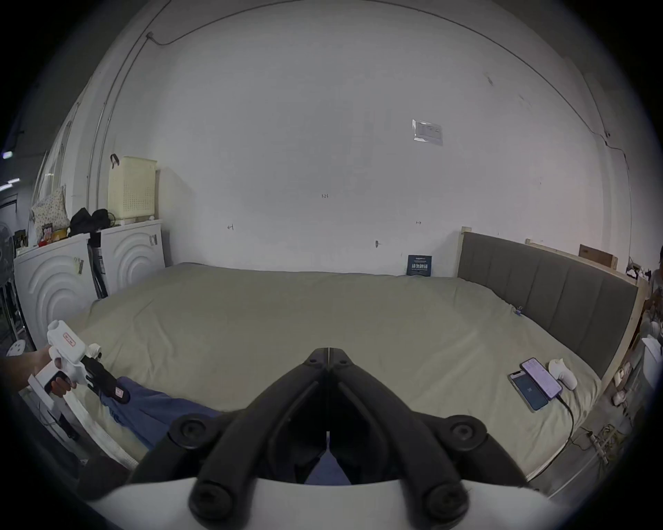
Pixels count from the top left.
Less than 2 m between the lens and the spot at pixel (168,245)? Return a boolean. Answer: true
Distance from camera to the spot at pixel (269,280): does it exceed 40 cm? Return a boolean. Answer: true
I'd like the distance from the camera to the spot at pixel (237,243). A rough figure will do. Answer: Its depth is about 1.23 m.
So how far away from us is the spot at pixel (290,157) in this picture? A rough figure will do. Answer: It's 1.09 m away.
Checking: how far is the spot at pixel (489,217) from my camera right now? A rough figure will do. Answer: Somewhere near 1.12 m.
